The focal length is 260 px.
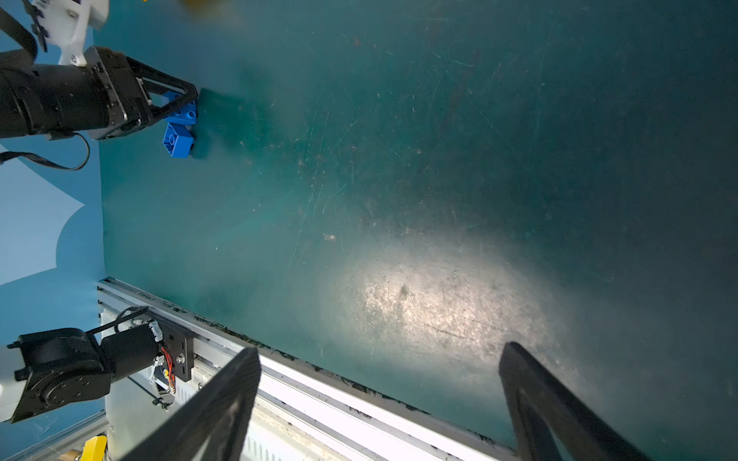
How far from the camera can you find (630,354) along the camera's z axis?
0.467 ft

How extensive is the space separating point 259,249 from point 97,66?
222mm

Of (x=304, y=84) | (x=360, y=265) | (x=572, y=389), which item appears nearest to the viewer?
(x=572, y=389)

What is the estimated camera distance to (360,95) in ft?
0.720

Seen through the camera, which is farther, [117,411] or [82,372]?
[117,411]

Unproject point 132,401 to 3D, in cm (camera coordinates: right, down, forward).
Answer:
(-45.6, 33.9, 49.9)

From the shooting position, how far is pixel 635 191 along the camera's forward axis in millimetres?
138

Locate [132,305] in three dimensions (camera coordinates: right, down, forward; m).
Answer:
(-0.440, 0.160, 0.479)

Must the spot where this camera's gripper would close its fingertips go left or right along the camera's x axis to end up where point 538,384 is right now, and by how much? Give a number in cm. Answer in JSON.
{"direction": "right", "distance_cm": 4.9}

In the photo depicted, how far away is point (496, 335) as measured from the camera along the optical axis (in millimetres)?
176

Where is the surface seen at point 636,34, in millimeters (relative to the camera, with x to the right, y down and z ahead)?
(139, -87, 135)

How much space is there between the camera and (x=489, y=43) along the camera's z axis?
0.170 m

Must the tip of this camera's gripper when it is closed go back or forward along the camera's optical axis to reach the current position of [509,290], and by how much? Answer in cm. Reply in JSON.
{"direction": "forward", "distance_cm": 7.6}

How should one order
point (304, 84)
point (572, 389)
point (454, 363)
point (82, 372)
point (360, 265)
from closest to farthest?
point (572, 389) → point (454, 363) → point (360, 265) → point (304, 84) → point (82, 372)

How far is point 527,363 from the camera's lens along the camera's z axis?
80 millimetres

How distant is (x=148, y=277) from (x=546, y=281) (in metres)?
0.571

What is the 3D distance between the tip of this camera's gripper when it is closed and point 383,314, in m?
0.128

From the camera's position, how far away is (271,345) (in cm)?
29.3

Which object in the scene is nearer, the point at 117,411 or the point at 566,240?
the point at 566,240

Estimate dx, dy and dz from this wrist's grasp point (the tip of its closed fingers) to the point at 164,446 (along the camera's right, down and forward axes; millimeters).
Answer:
(-43, -3, -38)

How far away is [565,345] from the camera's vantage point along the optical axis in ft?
0.514

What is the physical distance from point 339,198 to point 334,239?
36 mm

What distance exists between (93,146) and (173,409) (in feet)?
1.708

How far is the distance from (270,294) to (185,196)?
205 millimetres

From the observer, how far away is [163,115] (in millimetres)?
296

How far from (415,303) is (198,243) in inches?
12.47

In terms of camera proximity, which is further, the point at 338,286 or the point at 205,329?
the point at 205,329
